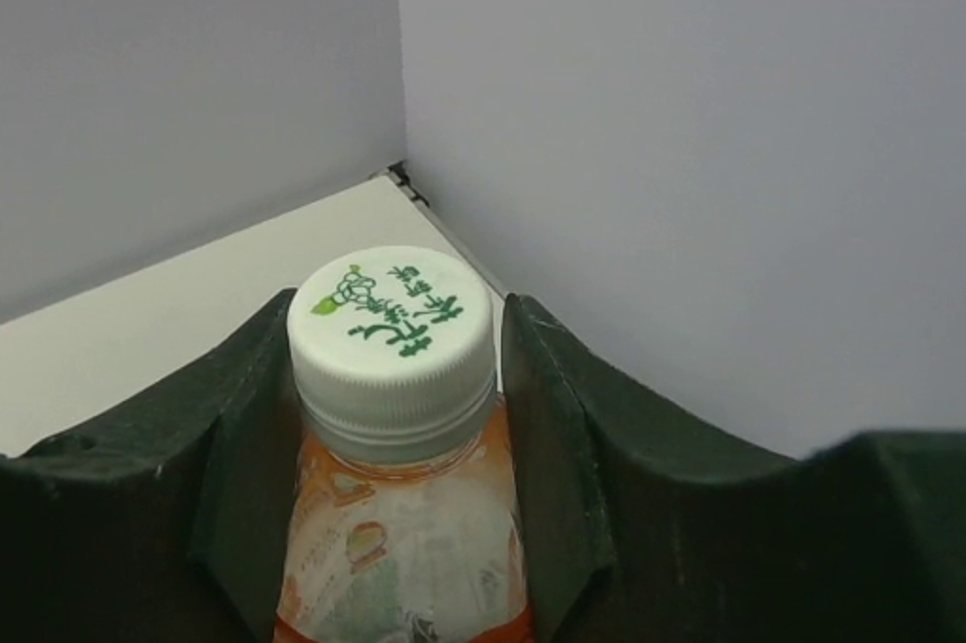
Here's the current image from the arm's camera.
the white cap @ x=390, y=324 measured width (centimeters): 2.9
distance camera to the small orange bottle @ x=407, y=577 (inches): 4.3
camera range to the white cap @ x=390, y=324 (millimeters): 109
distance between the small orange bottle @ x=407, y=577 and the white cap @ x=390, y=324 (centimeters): 3.8
